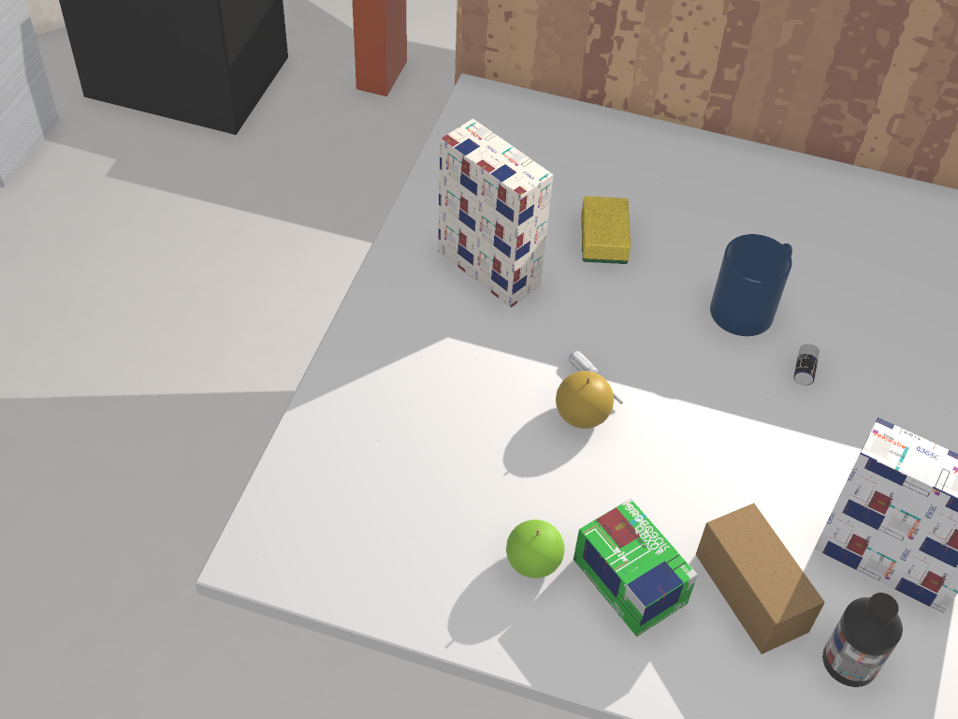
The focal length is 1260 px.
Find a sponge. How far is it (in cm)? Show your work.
Pixel: (605, 229)
Edge pixels: (582, 229), (629, 229)
Size in the image = 629 − 582 = 47 px
Real size ≈ 6.5 cm
Depth = focal length × real size / size in the image = 1260 × 6.5 / 47 = 174.3 cm
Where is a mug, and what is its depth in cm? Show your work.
Pixel: (747, 297)
Edge pixels: (733, 333), (765, 236)
Size in the image = √((765 − 733)² + (333 − 236)²) = 102 px
Real size ≈ 13.5 cm
Depth = focal length × real size / size in the image = 1260 × 13.5 / 102 = 166.8 cm
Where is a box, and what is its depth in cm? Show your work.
Pixel: (634, 566)
Edge pixels: (596, 519), (672, 612)
Size in the image = √((672 − 596)² + (612 − 519)²) = 120 px
Real size ≈ 13.2 cm
Depth = focal length × real size / size in the image = 1260 × 13.2 / 120 = 138.6 cm
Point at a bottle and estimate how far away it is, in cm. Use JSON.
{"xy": [863, 639], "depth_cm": 130.2}
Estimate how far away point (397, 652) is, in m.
1.392
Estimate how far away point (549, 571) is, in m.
1.409
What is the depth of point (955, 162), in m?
1.841
